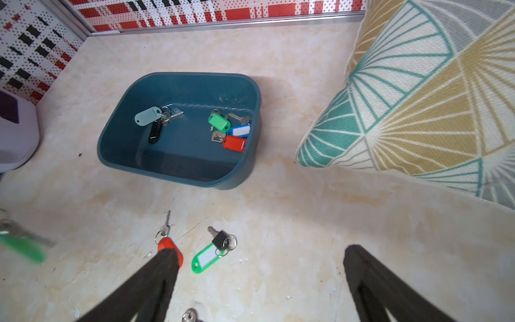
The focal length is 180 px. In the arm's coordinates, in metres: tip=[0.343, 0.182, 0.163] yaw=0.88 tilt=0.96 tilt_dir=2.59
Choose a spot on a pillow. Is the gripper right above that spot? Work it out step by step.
Pillow: at (419, 116)
Going straight down, the gripper lands at: (283, 260)
Offset right in the image: about 0.121 m
Offset up in the image: about 0.094 m
Image right, in the arm's axes = (cos(yaw), sin(yaw)) = (cos(0.88), sin(0.88)) = (0.637, 0.771)
Image up, in the arm's axes = (-sin(yaw), cos(yaw)) = (-0.771, 0.637)
Move = offset right * image right + offset up * image up = 0.121 * (0.637, 0.771) + 0.094 * (-0.771, 0.637) = (0.005, 0.153) m
Goal = tip + move = (0.343, 0.182) + (0.005, 0.153) = (0.348, 0.335) m
Length of the move = sqrt(0.005^2 + 0.153^2) = 0.153 m
Lined up (within 0.02 m)? 0.153 >= 0.02, so no
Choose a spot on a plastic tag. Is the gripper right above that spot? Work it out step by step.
Plastic tag: at (151, 114)
Going straight down, the gripper lands at: (283, 260)
Offset right in the image: about -0.233 m
Offset up in the image: about 0.225 m
Image right, in the arm's axes = (cos(yaw), sin(yaw)) = (cos(0.88), sin(0.88)) = (0.637, 0.771)
Image up, in the arm's axes = (-sin(yaw), cos(yaw)) = (-0.771, 0.637)
Move = offset right * image right + offset up * image up = -0.233 * (0.637, 0.771) + 0.225 * (-0.771, 0.637) = (-0.322, -0.036) m
Goal = tip + move = (0.343, 0.182) + (-0.322, -0.036) = (0.021, 0.146) m
Length of the move = sqrt((-0.322)^2 + (-0.036)^2) = 0.324 m
Lined up (within 0.02 m)? 0.324 >= 0.02, so no
